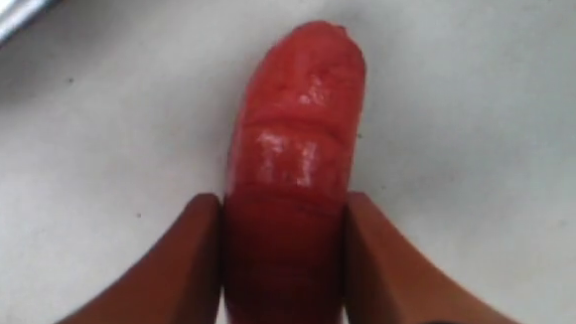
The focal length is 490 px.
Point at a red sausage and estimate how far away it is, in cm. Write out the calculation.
Position in the image: (297, 124)
Opposite edges: (228, 188), (345, 196)
Size in the image = √((345 − 228)² + (196 − 188)²) = 117 px
Actual size ≈ 2.6 cm
Distance = focal length × actual size ÷ size in the image = 490 × 2.6 ÷ 117 = 10.9 cm
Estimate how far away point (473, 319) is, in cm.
6.7
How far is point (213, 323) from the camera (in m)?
0.07
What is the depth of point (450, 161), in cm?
13.8
